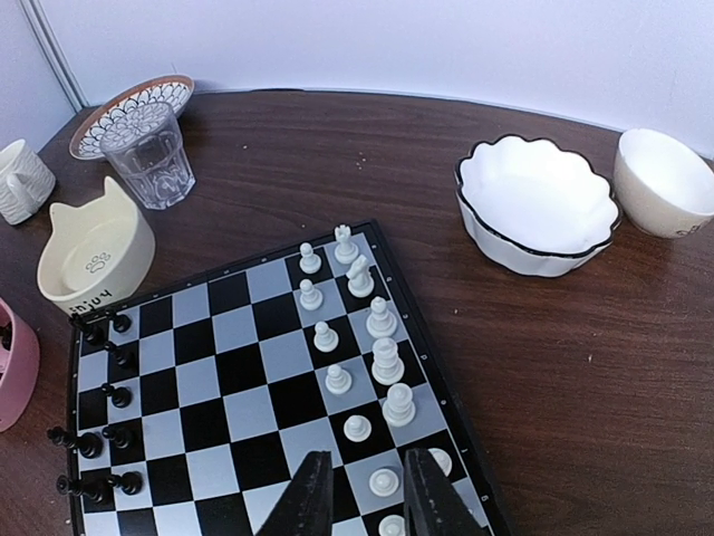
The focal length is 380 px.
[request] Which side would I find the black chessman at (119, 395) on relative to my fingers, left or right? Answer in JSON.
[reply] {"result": "left"}
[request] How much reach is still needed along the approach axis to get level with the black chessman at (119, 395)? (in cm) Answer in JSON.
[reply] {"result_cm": 9.9}
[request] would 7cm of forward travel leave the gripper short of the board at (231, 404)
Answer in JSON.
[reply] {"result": true}
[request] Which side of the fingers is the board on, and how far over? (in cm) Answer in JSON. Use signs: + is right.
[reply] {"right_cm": -8.6}
